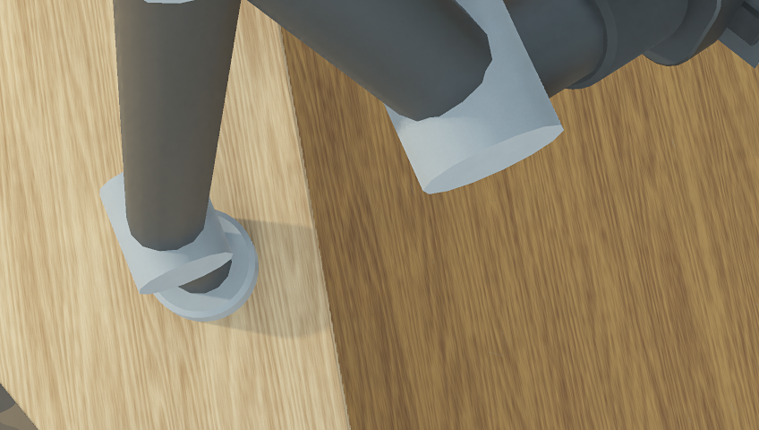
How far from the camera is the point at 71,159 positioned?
1.027 meters

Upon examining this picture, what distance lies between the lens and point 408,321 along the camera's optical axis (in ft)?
5.564

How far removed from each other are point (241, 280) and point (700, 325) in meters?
0.879

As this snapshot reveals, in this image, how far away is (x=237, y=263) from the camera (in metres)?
0.977

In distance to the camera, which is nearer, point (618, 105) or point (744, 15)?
point (744, 15)

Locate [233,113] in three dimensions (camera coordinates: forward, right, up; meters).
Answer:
(1.033, -0.111, 0.077)

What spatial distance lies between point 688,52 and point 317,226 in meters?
1.114

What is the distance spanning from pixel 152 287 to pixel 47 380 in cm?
22.1

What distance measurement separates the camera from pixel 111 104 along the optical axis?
103.5 centimetres

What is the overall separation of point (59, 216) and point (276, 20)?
23.68 inches

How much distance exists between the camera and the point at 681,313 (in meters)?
1.697

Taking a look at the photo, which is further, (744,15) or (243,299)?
(243,299)

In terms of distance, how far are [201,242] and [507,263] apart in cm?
94.6

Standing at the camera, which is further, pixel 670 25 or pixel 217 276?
pixel 217 276

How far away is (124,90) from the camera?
22.10 inches

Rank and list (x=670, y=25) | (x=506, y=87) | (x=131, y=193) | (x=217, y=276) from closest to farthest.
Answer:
(x=506, y=87) < (x=670, y=25) < (x=131, y=193) < (x=217, y=276)

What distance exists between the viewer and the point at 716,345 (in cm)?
168.9

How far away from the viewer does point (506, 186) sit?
1727 millimetres

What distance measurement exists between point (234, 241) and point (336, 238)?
29.01 inches

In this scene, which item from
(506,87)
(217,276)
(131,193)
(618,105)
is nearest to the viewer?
(506,87)

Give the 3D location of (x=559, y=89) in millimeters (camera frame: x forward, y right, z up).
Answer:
(567, 75, 52)

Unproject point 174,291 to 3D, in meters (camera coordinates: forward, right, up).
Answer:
(0.974, -0.146, -0.055)

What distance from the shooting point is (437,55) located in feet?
1.602
